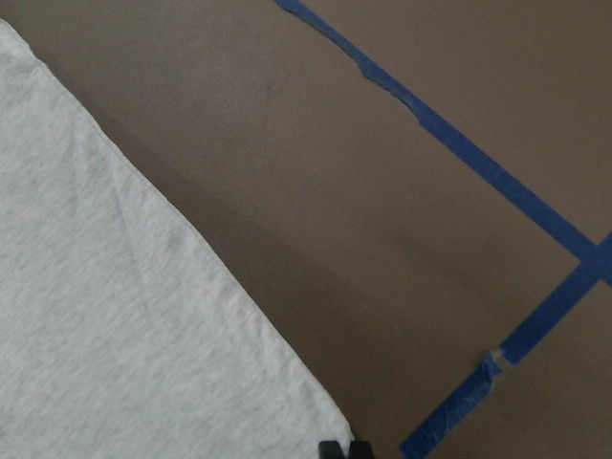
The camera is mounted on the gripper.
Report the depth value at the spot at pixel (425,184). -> Approximately 0.210 m.
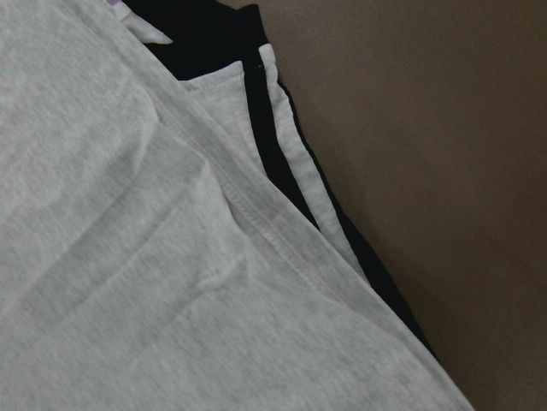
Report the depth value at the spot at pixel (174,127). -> Approximately 0.200 m.
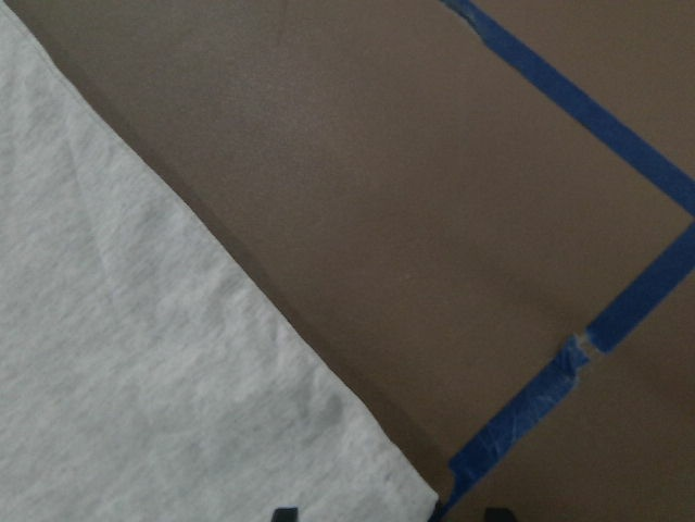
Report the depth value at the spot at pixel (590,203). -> Approximately 0.167 m.
